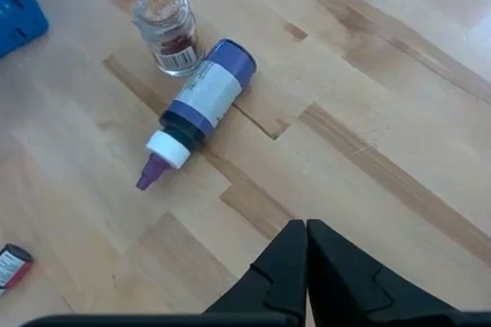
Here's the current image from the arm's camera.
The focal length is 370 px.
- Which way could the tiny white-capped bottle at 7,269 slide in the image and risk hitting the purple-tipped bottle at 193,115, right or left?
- Right
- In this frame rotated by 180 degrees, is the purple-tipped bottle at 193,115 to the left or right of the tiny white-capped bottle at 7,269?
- Left
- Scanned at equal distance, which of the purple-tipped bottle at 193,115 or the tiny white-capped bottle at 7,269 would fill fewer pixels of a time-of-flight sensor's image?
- The tiny white-capped bottle
